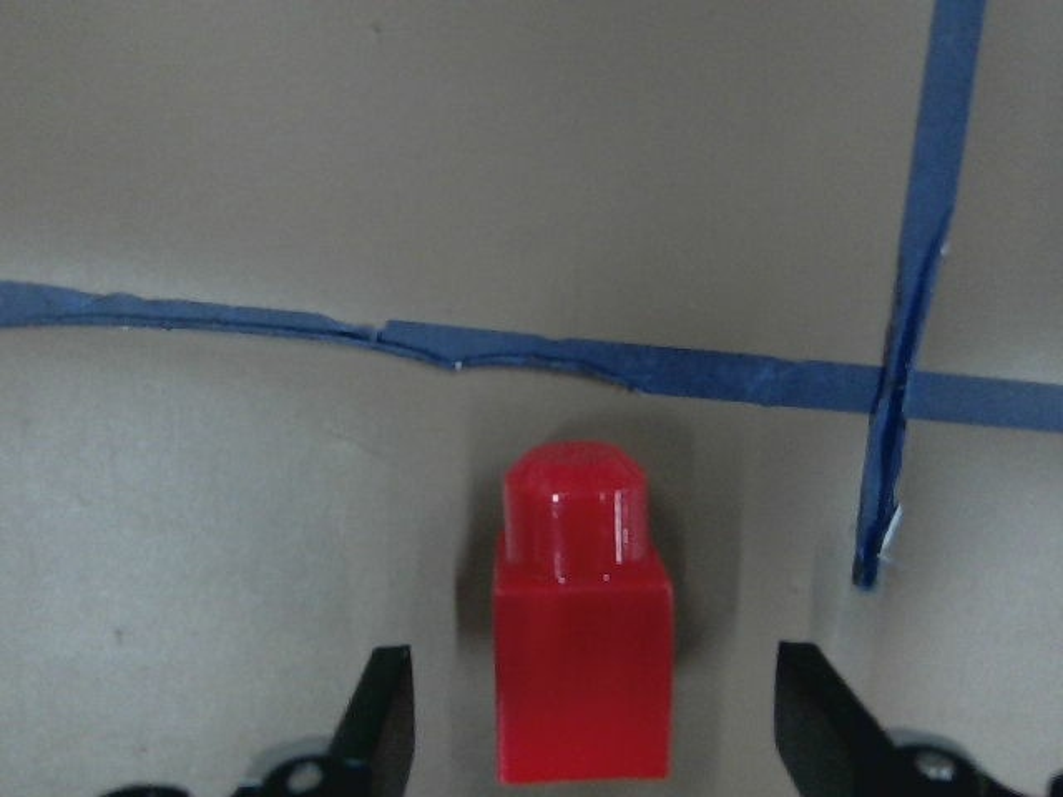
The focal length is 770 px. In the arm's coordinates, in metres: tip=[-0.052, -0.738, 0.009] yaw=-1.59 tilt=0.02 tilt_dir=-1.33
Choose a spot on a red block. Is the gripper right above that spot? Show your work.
Red block: pixel (585, 631)
Going straight down, the gripper lands at: (593, 682)
Offset right in the image ≈ -0.003 m
Offset up in the image ≈ 0.021 m
Image right, in the arm's axes = (cos(yaw), sin(yaw)) = (cos(-1.59), sin(-1.59)) = (-0.019, -1.000)
Image up, in the arm's axes = (-sin(yaw), cos(yaw)) = (1.000, -0.019)
Move = offset right × image right + offset up × image up = -0.003 × (-0.019, -1.000) + 0.021 × (1.000, -0.019) = (0.021, 0.003) m
Goal = tip + move = (-0.052, -0.738) + (0.021, 0.003) = (-0.031, -0.735) m
Distance to move = √(0.021² + 0.003²) = 0.021 m
Lined up (within 0.02 m)? 0.021 ≥ 0.02, so no
